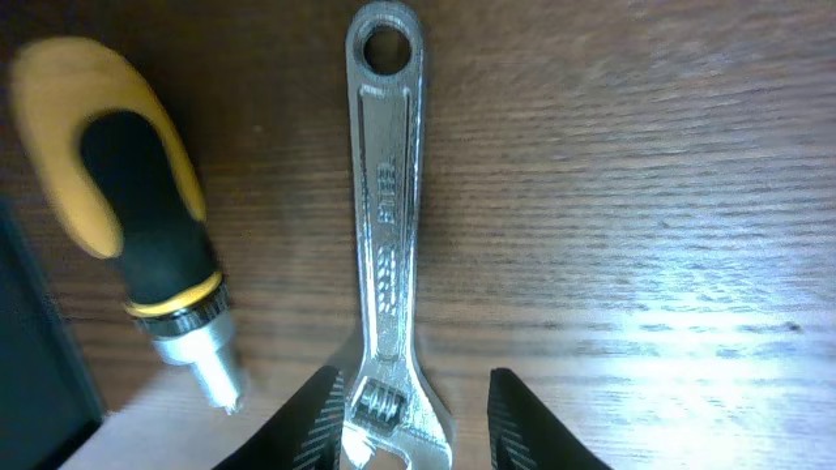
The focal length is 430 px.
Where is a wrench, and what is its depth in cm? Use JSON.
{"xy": [399, 422], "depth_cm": 13.8}
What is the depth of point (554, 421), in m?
0.068
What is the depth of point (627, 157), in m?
0.099
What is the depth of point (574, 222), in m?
0.108
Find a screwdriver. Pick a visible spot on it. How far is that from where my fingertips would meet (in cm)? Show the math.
Where the fingertips would meet: pixel (413, 389), depth ≈ 9.5 cm
Screwdriver: pixel (102, 145), depth ≈ 9.3 cm
Ahead = object depth - fingertip depth = 9.3 - 9.5 = -0.2 cm
Right of the fingertips ≈ -6.9 cm
Down from the fingertips ≈ -5.4 cm
Straight-line distance = √(ahead² + right² + down²) = √((-0.2)² + (-6.9)² + (-5.4)²) = 8.8 cm
